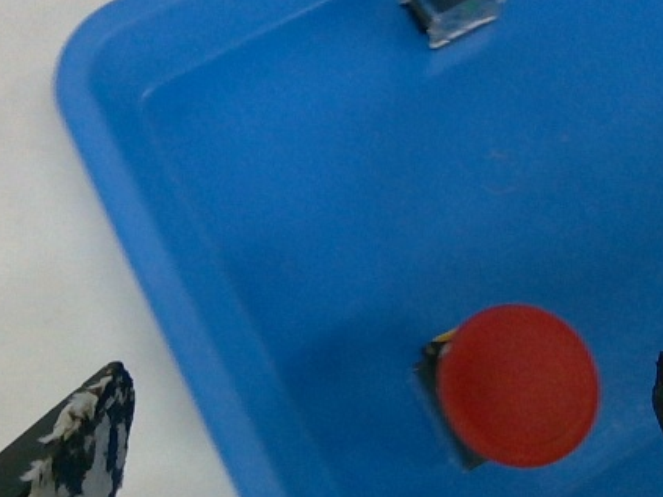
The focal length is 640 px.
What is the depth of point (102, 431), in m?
0.087
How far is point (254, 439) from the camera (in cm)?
19.0
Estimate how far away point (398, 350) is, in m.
0.225
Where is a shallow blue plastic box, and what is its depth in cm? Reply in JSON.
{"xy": [223, 303], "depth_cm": 22.7}
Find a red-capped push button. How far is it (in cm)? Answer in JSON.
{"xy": [518, 386], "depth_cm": 14.6}
